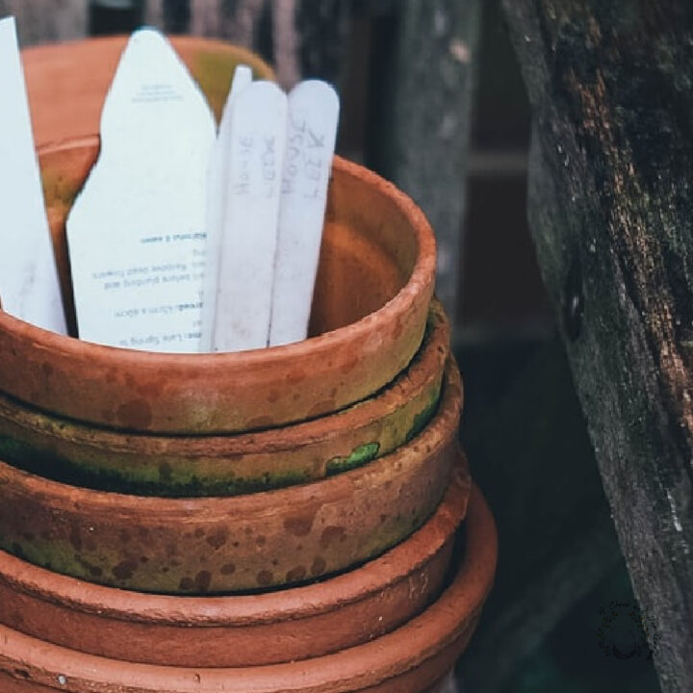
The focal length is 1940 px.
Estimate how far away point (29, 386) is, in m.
0.515
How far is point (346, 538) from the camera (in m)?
0.529
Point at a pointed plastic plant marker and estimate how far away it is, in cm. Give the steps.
Location: (145, 208)
Opposite edges: (134, 346), (157, 32)
Apparent span = √((157 - 134)² + (346 - 32)²) = 315 px
Physical span ≈ 10.0 cm
Depth = focal length · physical span / apparent span = 1940 · 10.0 / 315 = 61.6 cm
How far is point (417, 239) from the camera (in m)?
0.562
